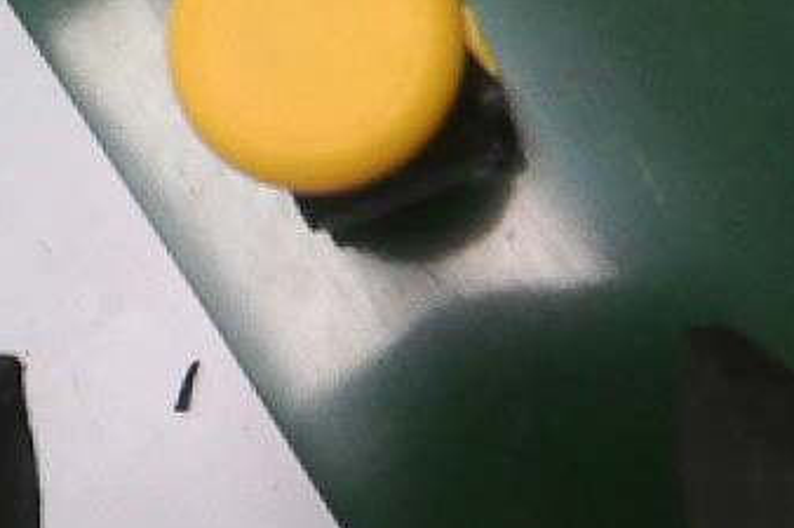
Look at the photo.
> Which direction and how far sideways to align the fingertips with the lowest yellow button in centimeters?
left: 0.6 cm
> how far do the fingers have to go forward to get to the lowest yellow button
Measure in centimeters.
1.1 cm
